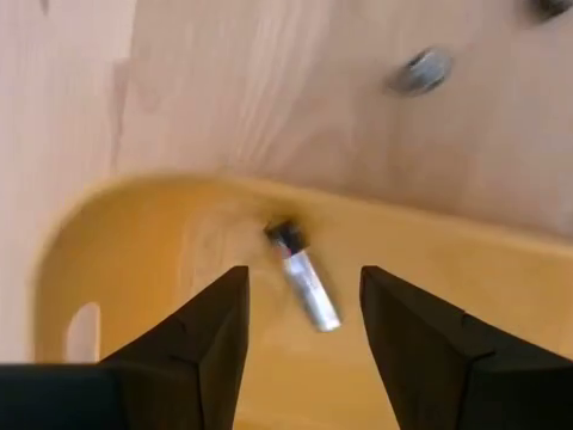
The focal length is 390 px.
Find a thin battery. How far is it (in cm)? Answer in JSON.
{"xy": [284, 232], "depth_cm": 16.7}
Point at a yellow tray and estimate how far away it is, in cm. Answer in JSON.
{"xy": [165, 231], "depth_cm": 12.0}
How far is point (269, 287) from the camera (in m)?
0.18
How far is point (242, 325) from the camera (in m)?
0.10
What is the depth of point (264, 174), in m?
0.16
